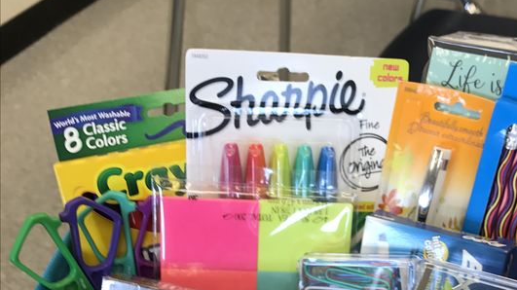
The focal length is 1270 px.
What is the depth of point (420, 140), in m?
0.876
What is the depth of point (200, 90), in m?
0.862
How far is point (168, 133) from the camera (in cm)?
89.7
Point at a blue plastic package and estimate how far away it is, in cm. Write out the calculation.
Location: (433, 243)
Edge pixels: (363, 230), (509, 259)
Size in the image = sqrt((509 - 363)^2 + (259 - 230)^2) = 149 px
Real size ≈ 10.0 cm
Depth = focal length * real size / size in the image = 1270 * 10.0 / 149 = 85.2 cm
